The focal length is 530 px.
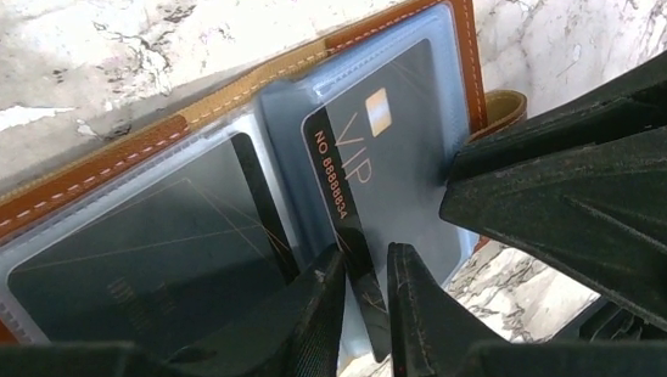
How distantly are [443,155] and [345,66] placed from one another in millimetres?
52

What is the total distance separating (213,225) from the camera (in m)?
0.121

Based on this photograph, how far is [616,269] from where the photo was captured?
15.0 centimetres

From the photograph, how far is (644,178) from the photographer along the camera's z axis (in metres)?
0.130

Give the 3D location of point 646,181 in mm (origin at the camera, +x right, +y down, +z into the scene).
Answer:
(82, -2, 130)

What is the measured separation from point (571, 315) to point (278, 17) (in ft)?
0.860

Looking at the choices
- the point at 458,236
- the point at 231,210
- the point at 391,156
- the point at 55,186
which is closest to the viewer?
the point at 55,186

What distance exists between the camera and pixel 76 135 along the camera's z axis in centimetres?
11.0

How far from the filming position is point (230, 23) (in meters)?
0.122

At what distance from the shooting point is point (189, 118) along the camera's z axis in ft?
0.380

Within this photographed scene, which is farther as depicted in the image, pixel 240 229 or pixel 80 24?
pixel 240 229

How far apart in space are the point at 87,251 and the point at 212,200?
27 mm

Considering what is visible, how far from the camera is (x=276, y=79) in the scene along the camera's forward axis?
0.422ft

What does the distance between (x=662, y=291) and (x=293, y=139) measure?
0.115 metres

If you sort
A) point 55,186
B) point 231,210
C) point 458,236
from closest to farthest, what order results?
1. point 55,186
2. point 231,210
3. point 458,236

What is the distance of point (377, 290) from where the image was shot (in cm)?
15.6

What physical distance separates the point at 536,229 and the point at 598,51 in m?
0.126

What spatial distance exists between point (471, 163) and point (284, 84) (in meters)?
0.070

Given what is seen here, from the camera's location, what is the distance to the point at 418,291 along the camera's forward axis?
0.102m

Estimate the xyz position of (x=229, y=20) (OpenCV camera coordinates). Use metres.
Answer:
(-0.023, -0.038, 0.121)

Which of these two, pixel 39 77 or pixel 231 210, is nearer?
pixel 39 77

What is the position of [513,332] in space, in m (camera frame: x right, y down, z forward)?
(0.091, 0.073, 0.259)
